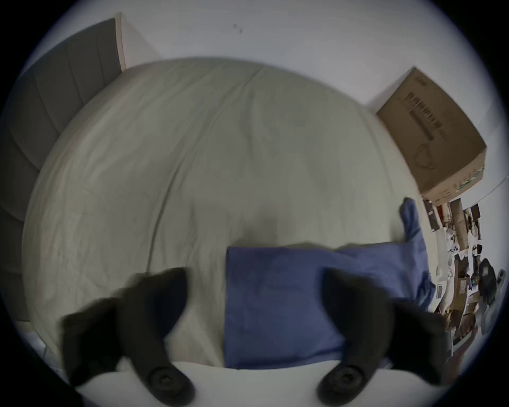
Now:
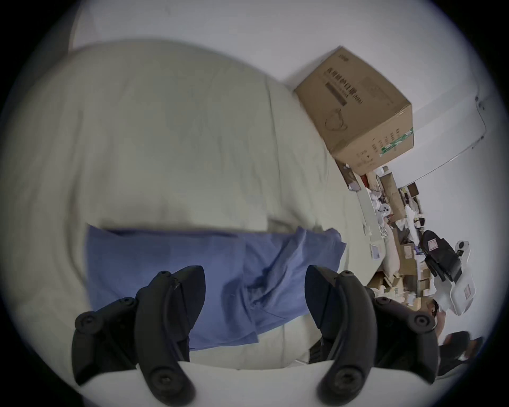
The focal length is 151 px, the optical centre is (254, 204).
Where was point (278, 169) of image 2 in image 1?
[390, 229]
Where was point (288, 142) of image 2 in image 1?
[393, 193]
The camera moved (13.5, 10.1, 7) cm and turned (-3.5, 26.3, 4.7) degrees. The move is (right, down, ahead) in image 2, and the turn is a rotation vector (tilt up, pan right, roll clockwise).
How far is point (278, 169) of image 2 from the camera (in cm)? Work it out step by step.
Match in image 1: (390, 229)
Lens distortion: too large to triangulate
Depth ≈ 34.0 cm
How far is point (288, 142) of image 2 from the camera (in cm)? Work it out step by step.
Match in image 1: (393, 193)
Lens distortion: too large to triangulate
Depth ≈ 42.3 cm
